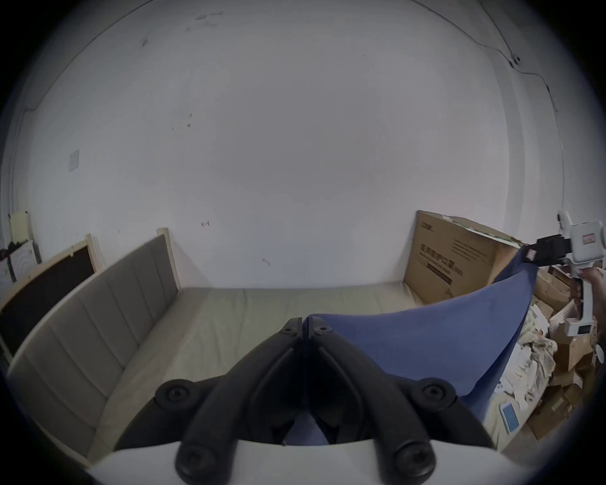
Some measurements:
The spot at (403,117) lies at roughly 80.3 cm from the camera.
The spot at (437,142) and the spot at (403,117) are 30.0 cm apart.
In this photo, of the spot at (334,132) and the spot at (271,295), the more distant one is the spot at (271,295).
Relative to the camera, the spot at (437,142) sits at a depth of 85.6 cm.
